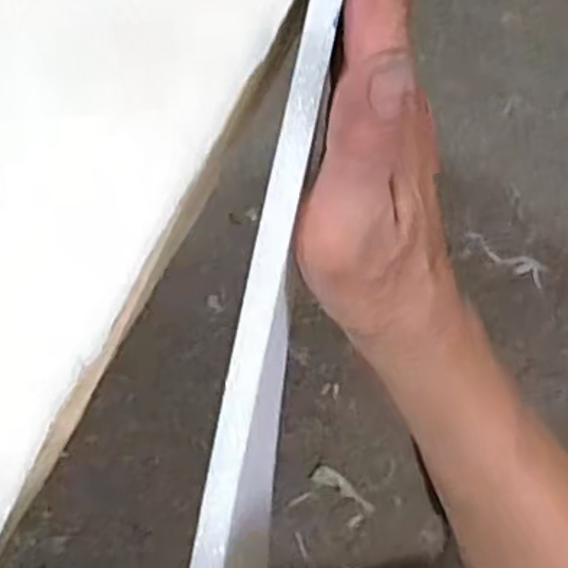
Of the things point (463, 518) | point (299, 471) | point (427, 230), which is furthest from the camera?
point (299, 471)

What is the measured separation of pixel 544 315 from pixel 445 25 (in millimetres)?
393

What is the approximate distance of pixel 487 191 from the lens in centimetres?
104.8

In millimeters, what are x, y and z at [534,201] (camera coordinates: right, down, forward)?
(319, -107, 1049)

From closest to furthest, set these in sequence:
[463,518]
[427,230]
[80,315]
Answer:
[80,315] < [427,230] < [463,518]

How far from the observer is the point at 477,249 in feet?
3.432

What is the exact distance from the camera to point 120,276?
240 mm

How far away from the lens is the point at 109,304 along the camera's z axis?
0.239 metres

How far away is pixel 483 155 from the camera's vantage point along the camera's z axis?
1.051 meters

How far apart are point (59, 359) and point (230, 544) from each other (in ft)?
0.247

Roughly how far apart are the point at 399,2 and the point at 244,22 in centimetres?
4.9

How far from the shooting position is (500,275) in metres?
1.048

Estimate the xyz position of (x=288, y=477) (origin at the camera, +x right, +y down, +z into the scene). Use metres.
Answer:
(0.004, 0.235, 1.017)

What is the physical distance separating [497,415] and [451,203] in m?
0.787

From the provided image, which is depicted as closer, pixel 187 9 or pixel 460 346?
pixel 187 9

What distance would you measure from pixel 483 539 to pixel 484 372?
6.2 cm

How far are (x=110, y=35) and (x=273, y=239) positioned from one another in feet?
0.273

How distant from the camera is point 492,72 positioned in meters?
1.052

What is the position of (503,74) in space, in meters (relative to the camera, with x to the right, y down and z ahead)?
(0.286, -0.275, 1.054)

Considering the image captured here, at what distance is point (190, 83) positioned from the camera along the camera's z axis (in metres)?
0.246

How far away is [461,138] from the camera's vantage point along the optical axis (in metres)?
1.049

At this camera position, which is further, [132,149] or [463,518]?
[463,518]

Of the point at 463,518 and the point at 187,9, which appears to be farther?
the point at 463,518
